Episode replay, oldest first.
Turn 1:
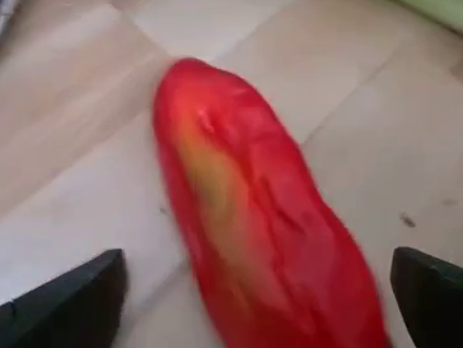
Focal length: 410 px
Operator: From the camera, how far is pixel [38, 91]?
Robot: About 5.1 inches.
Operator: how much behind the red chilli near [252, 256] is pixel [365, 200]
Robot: About 1.8 inches.
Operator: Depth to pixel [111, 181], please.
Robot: About 4.7 inches.
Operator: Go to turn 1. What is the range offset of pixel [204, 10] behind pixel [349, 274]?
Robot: About 2.8 inches.
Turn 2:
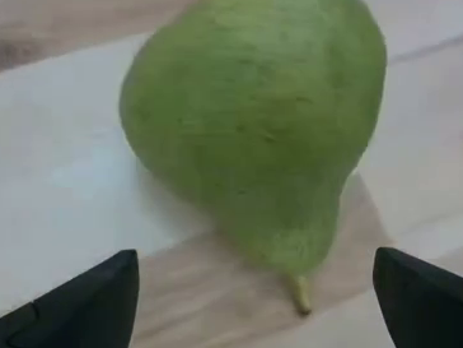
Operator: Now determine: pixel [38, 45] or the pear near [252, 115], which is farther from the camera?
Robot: Pixel [38, 45].
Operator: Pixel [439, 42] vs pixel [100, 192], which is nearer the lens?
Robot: Pixel [100, 192].
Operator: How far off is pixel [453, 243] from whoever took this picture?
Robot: About 7.1 inches.
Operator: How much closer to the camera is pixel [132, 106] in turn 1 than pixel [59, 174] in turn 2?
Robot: 0.9 inches.
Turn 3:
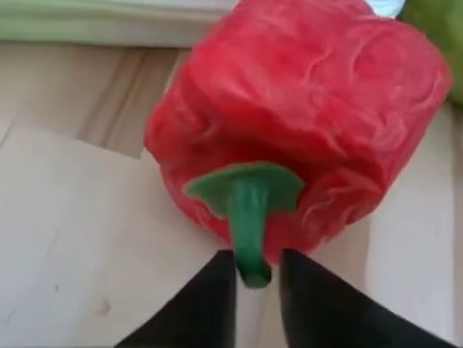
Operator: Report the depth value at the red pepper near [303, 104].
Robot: About 3.5 inches.
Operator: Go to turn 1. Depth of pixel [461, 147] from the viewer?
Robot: About 6.0 inches.
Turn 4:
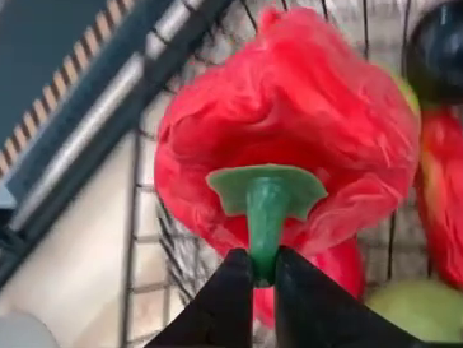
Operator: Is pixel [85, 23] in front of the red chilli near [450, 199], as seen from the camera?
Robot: Nope.
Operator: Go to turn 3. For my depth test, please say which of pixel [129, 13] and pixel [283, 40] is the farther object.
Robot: Pixel [129, 13].
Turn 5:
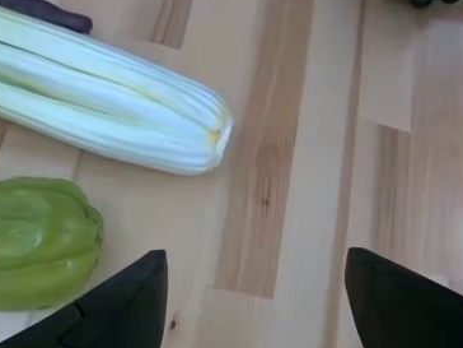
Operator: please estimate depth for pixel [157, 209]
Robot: About 9.8 inches.
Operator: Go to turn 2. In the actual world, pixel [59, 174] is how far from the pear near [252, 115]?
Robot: About 3.3 inches.
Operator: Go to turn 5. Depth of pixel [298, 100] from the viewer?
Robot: About 11.7 inches.
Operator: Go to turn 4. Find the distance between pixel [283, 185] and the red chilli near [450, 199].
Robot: About 7.2 inches.
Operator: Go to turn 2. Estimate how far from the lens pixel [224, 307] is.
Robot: About 6.1 inches.
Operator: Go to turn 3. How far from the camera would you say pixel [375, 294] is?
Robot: About 5.7 inches.
